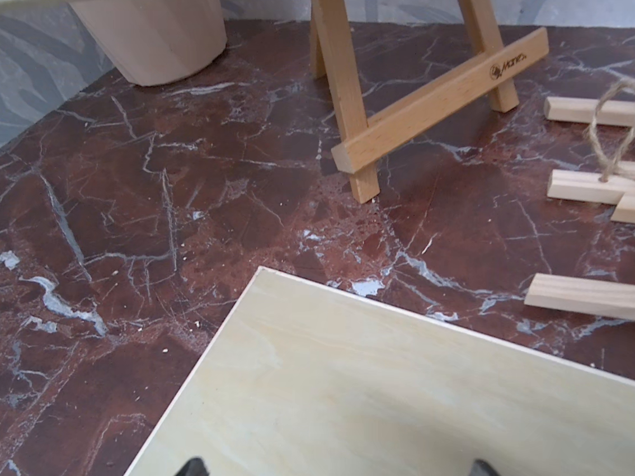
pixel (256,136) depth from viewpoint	403 mm.
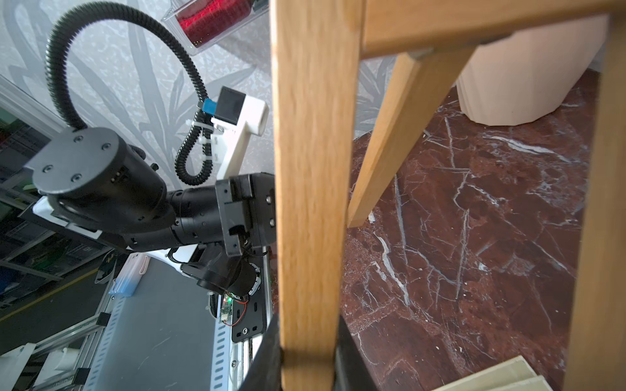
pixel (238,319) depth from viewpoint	420 mm.
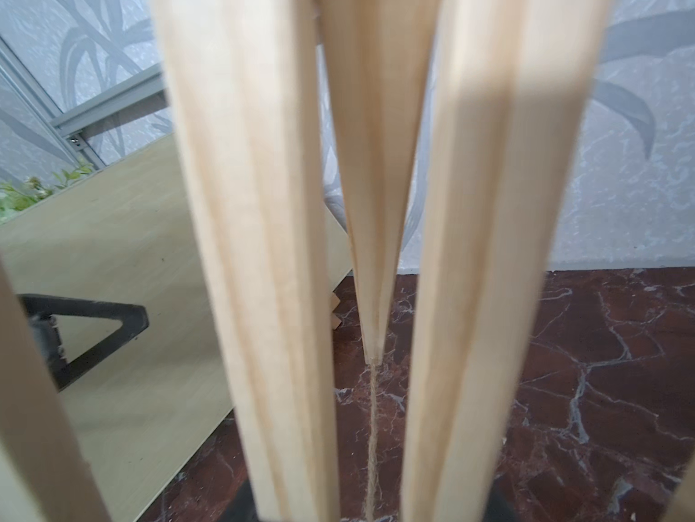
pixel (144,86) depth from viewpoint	515 mm.
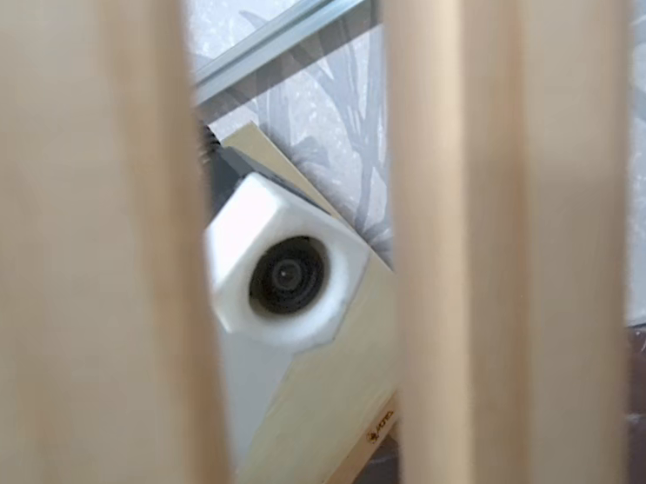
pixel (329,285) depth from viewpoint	152 mm.
